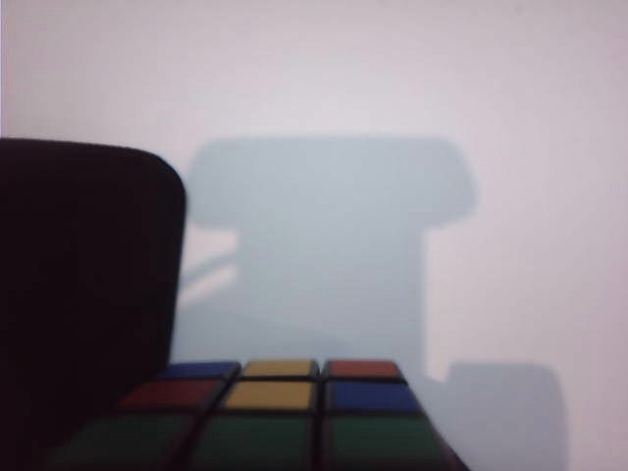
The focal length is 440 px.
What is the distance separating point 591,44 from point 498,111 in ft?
0.119

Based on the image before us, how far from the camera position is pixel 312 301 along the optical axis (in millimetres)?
129

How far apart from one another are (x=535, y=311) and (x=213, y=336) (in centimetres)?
9.2

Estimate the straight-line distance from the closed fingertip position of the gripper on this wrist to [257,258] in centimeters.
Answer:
4.7

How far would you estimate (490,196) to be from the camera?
132 millimetres

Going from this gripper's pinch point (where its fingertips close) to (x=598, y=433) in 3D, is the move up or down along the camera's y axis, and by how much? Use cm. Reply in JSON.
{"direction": "down", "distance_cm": 1.8}

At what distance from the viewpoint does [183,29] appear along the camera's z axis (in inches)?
5.43

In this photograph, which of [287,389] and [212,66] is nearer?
[287,389]

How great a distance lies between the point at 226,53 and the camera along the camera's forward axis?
0.450ft

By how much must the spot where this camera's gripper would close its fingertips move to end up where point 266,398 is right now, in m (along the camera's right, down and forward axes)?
(-0.001, -0.006, -0.011)

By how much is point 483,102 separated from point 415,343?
7.5 centimetres

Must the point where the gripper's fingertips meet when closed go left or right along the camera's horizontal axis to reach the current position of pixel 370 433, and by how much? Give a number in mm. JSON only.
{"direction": "right", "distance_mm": 17}

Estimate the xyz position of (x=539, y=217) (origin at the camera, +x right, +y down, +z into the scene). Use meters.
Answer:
(0.064, -0.005, 0.131)

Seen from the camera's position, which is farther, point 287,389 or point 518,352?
point 518,352

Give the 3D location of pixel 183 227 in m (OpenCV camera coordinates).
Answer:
(-0.040, -0.002, 0.130)

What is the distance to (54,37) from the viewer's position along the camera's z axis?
138 millimetres

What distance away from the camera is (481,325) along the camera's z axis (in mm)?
128

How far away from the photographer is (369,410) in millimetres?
82

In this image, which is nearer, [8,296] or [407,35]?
[8,296]

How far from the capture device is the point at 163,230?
0.128 m

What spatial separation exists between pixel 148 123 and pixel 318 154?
0.170 ft

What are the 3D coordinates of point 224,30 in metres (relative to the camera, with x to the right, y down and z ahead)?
(-0.029, -0.062, 0.138)

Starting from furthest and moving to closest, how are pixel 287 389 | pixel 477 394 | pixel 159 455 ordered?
1. pixel 477 394
2. pixel 287 389
3. pixel 159 455

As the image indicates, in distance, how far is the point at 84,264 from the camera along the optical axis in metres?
0.109

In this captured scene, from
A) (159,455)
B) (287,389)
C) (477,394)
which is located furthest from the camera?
(477,394)

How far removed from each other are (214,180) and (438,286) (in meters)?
0.073

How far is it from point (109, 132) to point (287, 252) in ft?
0.212
